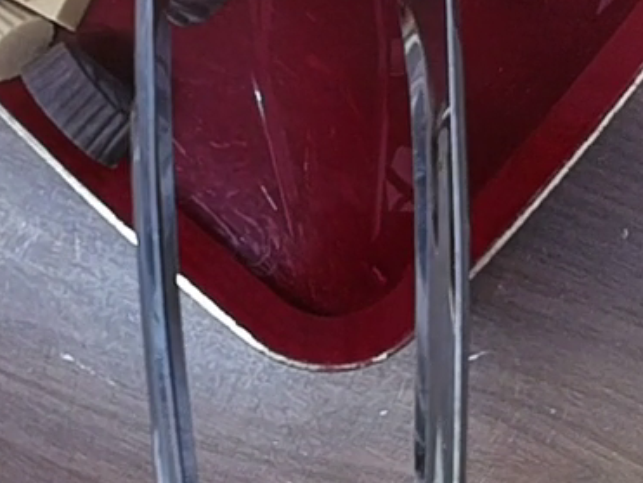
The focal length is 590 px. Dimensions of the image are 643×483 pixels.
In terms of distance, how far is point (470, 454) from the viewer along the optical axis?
6.95 inches

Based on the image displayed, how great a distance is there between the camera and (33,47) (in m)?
0.143

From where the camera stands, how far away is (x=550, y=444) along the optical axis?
0.174 metres

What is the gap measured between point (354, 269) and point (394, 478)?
2.84 inches

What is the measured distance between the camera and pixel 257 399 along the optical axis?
0.174 meters

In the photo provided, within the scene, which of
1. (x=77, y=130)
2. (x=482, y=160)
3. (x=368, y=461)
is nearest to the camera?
(x=77, y=130)

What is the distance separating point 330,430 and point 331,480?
19mm

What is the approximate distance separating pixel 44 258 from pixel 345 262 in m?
0.092

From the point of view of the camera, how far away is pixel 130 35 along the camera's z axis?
0.493ft

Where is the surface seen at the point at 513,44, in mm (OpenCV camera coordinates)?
(53, -53, 149)

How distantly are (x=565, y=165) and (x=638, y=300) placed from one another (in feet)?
0.197

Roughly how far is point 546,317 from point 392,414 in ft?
0.179

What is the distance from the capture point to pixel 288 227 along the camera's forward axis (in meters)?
0.162

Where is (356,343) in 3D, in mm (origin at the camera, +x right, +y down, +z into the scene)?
(9, 27, 154)

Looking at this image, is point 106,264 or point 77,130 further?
point 106,264

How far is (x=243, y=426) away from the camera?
0.580ft

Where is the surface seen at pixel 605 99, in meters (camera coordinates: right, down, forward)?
(0.072, -0.035, 0.134)

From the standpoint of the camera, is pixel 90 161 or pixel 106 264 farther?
pixel 106 264

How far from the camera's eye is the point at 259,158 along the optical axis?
15.8 cm

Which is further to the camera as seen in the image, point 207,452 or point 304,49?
point 207,452

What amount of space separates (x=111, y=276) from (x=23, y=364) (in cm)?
4.9

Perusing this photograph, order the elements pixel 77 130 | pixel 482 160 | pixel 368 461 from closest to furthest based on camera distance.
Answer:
1. pixel 77 130
2. pixel 482 160
3. pixel 368 461

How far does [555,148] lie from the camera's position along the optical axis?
0.141m
